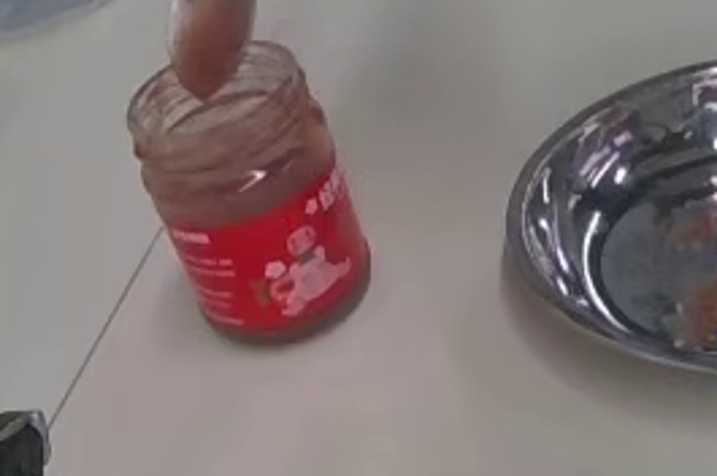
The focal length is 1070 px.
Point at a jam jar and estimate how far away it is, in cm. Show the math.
Position in the image: (244, 179)
Opposite edges: (167, 225), (339, 168)
Apparent size = √((339 - 167)² + (225 - 168)²) = 181 px
Actual size ≈ 5.4 cm
Depth = focal length × actual size / apparent size = 1070 × 5.4 / 181 = 31.9 cm
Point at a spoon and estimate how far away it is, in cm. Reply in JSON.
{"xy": [212, 12], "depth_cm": 28.2}
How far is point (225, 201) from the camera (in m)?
0.304
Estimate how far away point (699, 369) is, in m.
0.267
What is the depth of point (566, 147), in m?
0.340
